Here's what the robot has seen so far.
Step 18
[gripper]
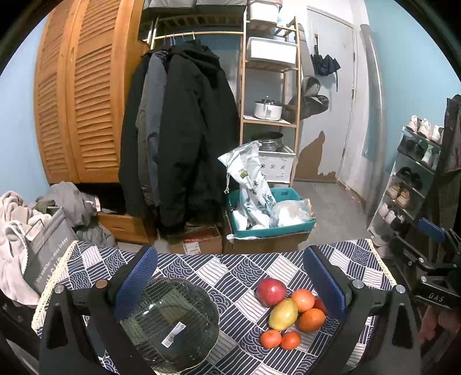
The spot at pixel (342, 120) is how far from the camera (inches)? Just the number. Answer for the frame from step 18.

57.7

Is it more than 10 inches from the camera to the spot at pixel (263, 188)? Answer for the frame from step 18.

Yes.

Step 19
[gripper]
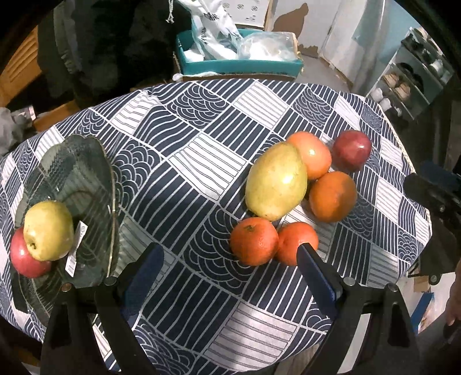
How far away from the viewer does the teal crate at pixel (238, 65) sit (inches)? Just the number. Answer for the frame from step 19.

14.0

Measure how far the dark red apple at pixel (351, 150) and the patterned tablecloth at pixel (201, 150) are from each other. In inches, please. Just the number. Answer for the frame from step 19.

8.1

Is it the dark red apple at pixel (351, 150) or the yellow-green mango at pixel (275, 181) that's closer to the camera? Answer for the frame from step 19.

yellow-green mango

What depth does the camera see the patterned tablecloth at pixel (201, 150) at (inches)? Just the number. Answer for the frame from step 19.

8.3

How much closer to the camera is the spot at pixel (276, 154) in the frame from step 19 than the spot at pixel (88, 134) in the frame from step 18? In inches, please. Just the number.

17.3

